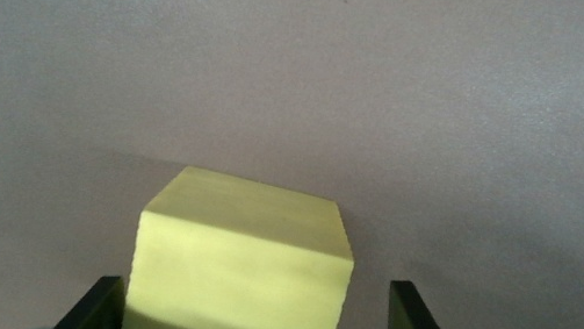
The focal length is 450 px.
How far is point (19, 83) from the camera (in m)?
0.186
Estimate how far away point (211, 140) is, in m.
0.187
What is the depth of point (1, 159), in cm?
19.1
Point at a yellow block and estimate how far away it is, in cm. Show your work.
Location: (239, 278)
Edges: (131, 274), (338, 320)
Size in pixels = √((338 − 131)² + (320 − 274)²) = 212 px
Physical size ≈ 6.3 cm
Distance = focal length × physical size / size in pixels = 450 × 6.3 / 212 = 13.4 cm
